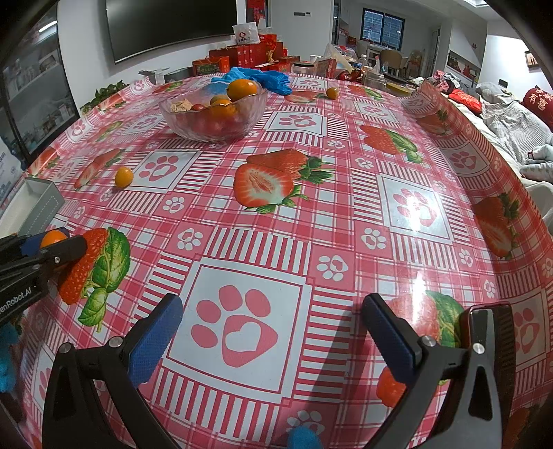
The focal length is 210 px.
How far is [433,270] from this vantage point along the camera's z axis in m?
0.120

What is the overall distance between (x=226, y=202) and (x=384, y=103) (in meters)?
0.406

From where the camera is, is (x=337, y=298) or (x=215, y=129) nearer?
(x=337, y=298)

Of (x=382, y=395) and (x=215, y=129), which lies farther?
(x=215, y=129)

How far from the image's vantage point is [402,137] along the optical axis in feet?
0.773

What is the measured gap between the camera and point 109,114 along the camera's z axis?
1.147ft

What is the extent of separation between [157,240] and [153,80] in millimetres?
2063

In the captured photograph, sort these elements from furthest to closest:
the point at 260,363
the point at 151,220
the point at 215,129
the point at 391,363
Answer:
1. the point at 215,129
2. the point at 151,220
3. the point at 260,363
4. the point at 391,363

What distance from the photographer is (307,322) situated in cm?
10.6

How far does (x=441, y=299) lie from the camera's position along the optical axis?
10.7 cm

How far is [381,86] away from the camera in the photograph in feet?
1.965

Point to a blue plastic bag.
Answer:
(255, 78)

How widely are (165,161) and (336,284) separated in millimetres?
202

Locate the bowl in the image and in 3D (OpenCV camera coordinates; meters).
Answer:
(214,114), at (-0.052, -0.112, 0.167)

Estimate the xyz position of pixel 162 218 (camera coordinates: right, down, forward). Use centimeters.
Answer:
(-8.5, -1.4, 15.0)

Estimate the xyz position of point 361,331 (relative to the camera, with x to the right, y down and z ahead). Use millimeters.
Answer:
(50, 52, 101)

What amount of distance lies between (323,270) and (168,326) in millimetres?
92

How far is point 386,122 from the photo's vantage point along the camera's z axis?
0.263 meters

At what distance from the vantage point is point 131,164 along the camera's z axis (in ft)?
0.658
